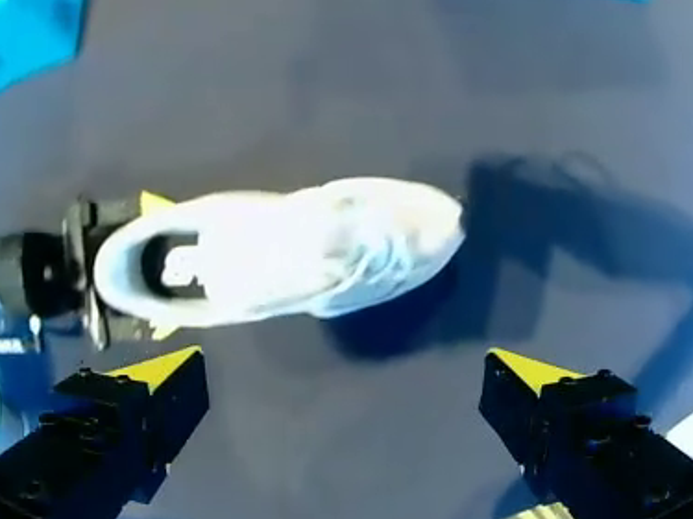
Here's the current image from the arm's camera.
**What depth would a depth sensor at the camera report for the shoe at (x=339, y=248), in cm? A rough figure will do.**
Depth: 26 cm.

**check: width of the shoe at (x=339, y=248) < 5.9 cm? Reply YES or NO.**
NO

